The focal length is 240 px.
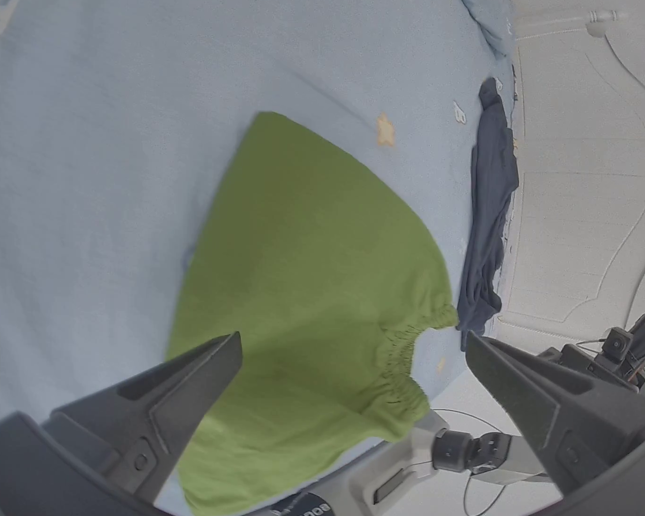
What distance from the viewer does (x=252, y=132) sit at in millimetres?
143

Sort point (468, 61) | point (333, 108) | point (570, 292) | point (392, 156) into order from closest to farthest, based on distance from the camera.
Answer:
1. point (333, 108)
2. point (392, 156)
3. point (468, 61)
4. point (570, 292)

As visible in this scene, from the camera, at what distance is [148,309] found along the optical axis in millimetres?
130

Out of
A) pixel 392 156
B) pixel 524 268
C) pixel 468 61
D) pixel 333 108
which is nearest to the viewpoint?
pixel 333 108

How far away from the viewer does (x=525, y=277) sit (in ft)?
2.142

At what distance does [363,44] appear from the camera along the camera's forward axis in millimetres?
183

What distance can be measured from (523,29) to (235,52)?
1.358 m

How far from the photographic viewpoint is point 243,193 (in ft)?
0.466

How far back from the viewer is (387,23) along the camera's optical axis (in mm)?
194

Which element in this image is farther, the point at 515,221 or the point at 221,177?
the point at 515,221

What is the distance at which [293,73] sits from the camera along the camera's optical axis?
15.1cm

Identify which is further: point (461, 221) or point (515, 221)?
point (515, 221)

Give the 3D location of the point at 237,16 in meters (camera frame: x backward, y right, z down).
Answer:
(-0.113, -0.065, -0.159)

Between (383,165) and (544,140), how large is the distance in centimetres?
86.1

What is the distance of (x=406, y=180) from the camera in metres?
0.262

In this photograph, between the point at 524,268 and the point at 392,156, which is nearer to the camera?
the point at 392,156

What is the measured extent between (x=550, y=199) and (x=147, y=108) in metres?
0.982

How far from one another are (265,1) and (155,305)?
0.724ft

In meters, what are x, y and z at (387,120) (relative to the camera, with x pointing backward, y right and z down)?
(-0.224, 0.067, -0.144)

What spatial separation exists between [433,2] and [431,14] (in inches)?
1.66

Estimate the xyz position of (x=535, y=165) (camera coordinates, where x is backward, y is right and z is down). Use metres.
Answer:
(-0.617, 0.744, -0.301)

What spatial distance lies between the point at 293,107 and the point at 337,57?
2.89 inches

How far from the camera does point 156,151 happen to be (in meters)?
0.115
